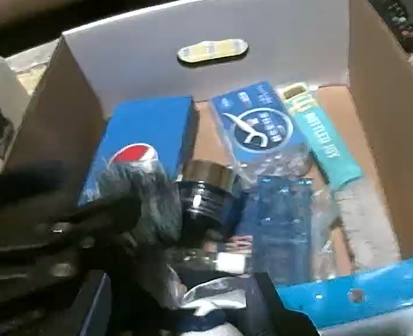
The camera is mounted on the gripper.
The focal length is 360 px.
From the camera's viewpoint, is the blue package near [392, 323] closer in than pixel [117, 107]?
Yes.
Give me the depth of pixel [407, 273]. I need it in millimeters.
147 mm.
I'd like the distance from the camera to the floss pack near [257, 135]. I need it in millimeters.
270 mm.
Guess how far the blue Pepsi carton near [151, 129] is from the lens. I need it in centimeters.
30.7 cm.
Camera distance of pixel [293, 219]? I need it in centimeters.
23.7 cm.
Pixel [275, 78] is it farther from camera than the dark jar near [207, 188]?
Yes.
